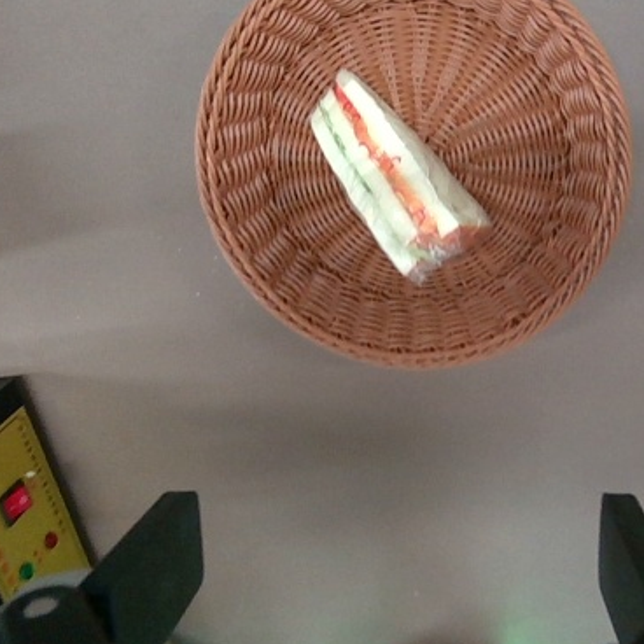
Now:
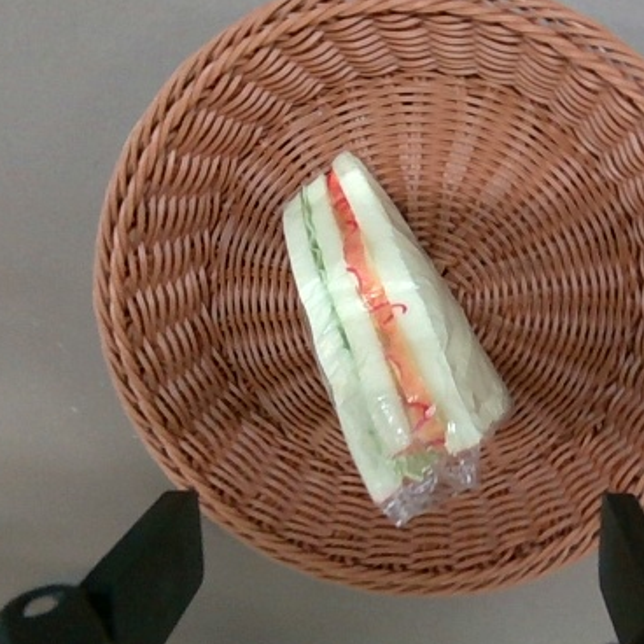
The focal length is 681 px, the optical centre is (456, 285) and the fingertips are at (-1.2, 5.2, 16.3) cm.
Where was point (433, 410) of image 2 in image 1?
[427, 211]
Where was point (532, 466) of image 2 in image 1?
[517, 268]
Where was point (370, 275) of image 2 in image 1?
[374, 144]
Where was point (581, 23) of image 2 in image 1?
out of view
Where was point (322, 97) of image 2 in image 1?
[319, 36]
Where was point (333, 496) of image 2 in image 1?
[384, 313]
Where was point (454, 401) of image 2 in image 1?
[438, 204]
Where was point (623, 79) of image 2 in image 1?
out of view
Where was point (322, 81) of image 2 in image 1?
[317, 25]
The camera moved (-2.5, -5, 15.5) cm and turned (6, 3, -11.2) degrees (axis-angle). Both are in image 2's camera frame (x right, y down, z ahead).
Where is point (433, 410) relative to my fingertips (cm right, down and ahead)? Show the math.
Same point in image 1: (427, 211)
Lens distortion: small
Corrected for the turn = (427, 211) rotated by (-6, -3, 11.2) degrees = (400, 274)
Parallax in y = 274 - 410 = -136 px
Pixels from centre = 274 - 285 = -11 px
Depth = (focal length * move down - pixels from centre * move ahead) / parallax = (681 * (-5) - (-11) * 15.5) / (-136) = (-3405 - (-170.5)) / (-136) = -3234.5 / (-136) = 23.8 cm
Right of the camera = (x - centre x) * depth / focal length = (433 - 456) * 23.8 / 681 = -0.8 cm
Down from the camera = (y - centre y) * depth / focal length = (410 - 285) * 23.8 / 681 = 4.4 cm
Offset = (right, down, depth) - fingertips = (-0.8, 4.4, 23.8) - (-1.2, 5.2, 16.3) = (0.4, -0.8, 7.5) cm
Would closing now pinch that exact spot? no
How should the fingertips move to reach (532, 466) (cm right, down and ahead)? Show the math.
Same point in image 1: (517, 268)
Lens distortion: small
Corrected for the turn = (517, 268) rotated by (-6, -3, 11.2) degrees = (477, 348)
Parallax in y = 348 - 466 = -118 px
Pixels from centre = 348 - 285 = 63 px
Depth = (focal length * move down - pixels from centre * move ahead) / parallax = (681 * (-5) - 63 * 15.5) / (-118) = (-3405 - 976.5) / (-118) = -4381.5 / (-118) = 37.1 cm
Right of the camera = (x - centre x) * depth / focal length = (532 - 456) * 37.1 / 681 = 4.1 cm
Down from the camera = (y - centre y) * depth / focal length = (466 - 285) * 37.1 / 681 = 9.9 cm
Offset = (right, down, depth) - fingertips = (4.1, 9.9, 37.1) - (-1.2, 5.2, 16.3) = (5.3, 4.7, 20.8) cm
Would closing now pinch that exact spot? no
